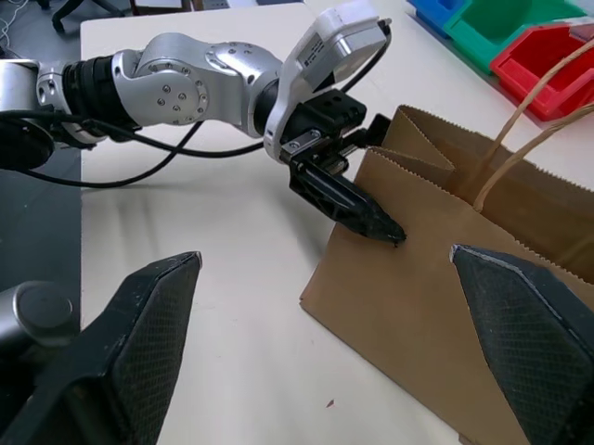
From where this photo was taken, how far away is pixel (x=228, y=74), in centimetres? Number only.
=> 26.4
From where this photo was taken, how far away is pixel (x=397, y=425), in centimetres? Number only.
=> 25.7
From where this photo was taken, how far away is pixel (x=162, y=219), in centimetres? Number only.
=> 34.2
